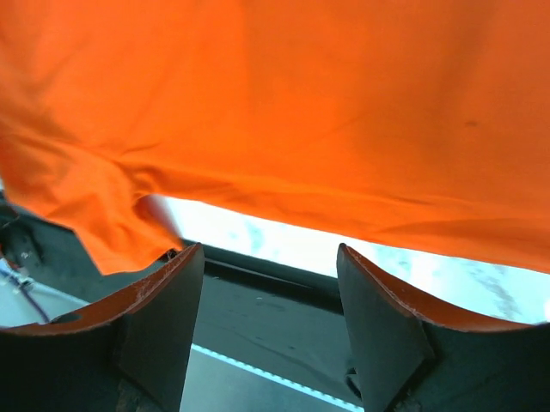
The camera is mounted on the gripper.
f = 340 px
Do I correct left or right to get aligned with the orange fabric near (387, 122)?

right

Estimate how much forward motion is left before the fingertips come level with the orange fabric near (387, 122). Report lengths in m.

approx. 0.073 m

